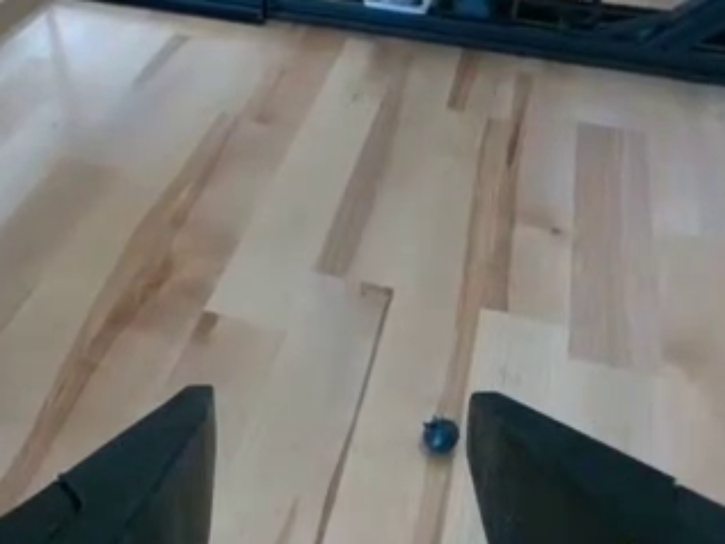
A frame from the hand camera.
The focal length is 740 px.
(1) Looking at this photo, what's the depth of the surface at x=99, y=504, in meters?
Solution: Roughly 0.067 m.
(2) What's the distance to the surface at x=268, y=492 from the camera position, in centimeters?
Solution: Roughly 29.3 cm.
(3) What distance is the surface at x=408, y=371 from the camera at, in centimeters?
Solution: Roughly 34.6 cm.
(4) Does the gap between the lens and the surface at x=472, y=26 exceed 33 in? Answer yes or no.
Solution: No.
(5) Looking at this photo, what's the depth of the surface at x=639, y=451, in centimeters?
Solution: Roughly 32.7 cm.
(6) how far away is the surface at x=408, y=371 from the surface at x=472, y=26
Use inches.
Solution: Roughly 13.1 in.
